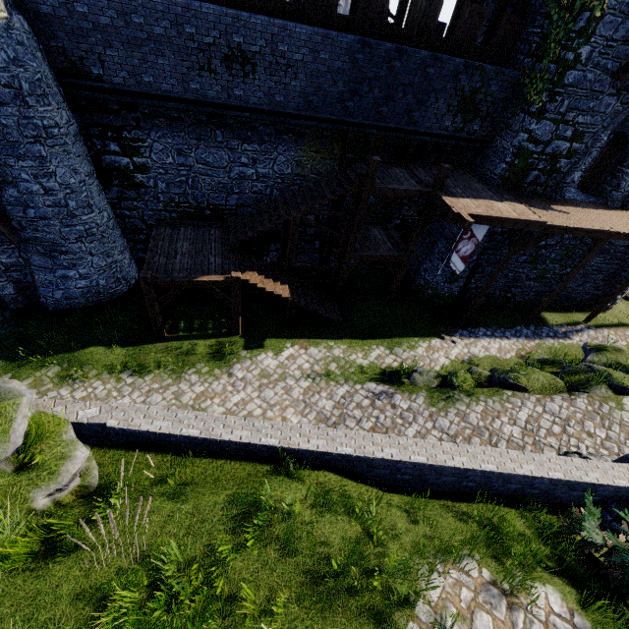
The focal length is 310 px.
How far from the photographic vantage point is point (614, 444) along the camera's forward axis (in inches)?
399

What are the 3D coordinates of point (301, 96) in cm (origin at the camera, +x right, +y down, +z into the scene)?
(-51, -834, 1205)

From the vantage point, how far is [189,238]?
12852mm

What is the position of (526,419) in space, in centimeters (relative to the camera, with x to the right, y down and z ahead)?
(732, 362, 1088)

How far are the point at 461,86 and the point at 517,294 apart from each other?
11049 millimetres

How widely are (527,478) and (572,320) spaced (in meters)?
15.9

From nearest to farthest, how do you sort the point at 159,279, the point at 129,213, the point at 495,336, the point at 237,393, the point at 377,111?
1. the point at 159,279
2. the point at 237,393
3. the point at 377,111
4. the point at 129,213
5. the point at 495,336

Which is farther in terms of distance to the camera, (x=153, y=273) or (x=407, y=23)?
(x=407, y=23)

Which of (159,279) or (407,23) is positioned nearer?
(159,279)

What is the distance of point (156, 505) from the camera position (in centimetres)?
505

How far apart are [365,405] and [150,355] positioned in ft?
27.7

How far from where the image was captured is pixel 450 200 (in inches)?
478

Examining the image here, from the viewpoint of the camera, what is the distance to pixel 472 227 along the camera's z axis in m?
12.5

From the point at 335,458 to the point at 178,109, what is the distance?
12915 millimetres

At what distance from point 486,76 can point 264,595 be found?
18.0 m

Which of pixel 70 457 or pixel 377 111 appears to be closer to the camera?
pixel 70 457

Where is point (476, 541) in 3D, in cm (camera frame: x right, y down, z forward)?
(276, 386, 536)

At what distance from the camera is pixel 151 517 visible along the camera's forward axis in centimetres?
493

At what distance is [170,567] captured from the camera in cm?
450

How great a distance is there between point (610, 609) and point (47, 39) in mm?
18715

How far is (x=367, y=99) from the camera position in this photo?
12.6 metres

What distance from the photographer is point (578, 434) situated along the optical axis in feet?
34.2

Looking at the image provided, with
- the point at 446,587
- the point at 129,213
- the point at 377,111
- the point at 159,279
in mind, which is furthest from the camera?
the point at 129,213
